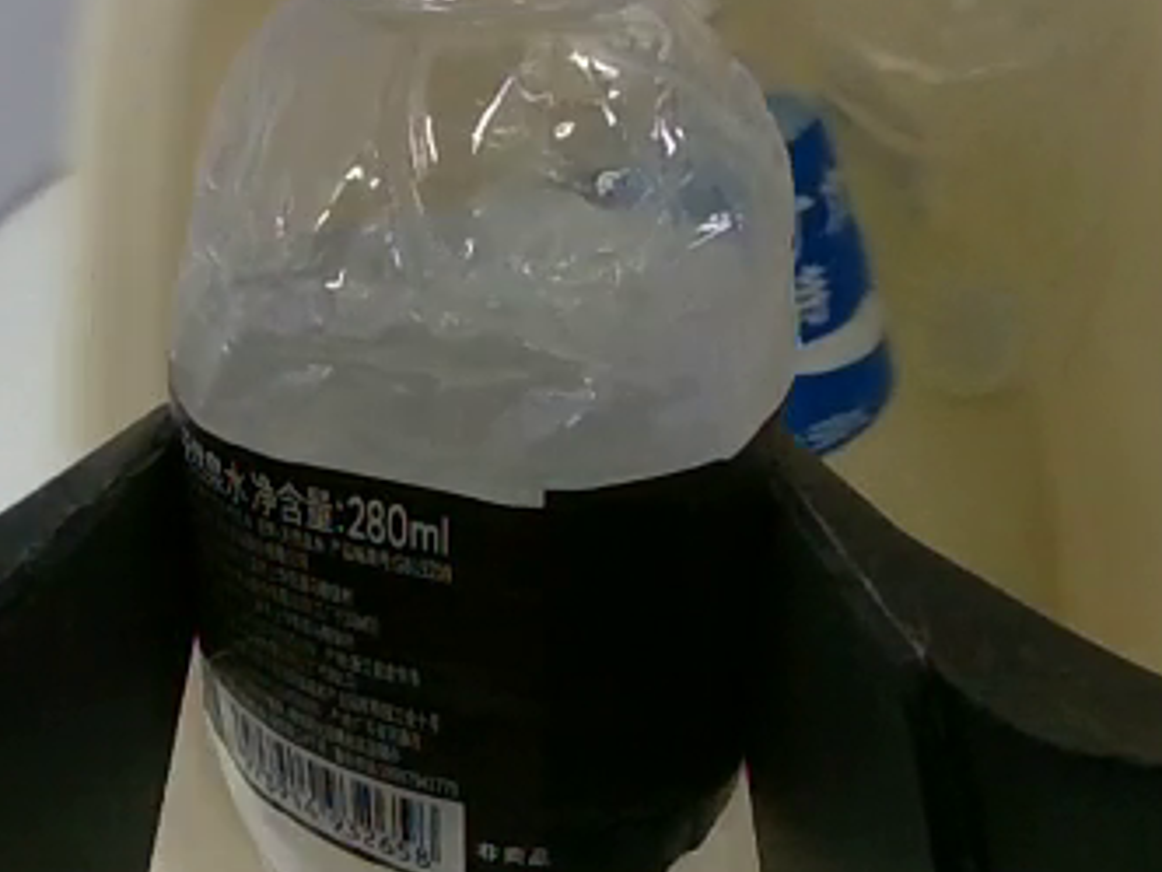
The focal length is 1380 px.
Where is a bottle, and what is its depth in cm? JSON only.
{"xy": [481, 365], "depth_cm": 10.7}
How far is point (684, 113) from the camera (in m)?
0.113
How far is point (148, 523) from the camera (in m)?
0.123
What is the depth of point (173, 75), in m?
0.234
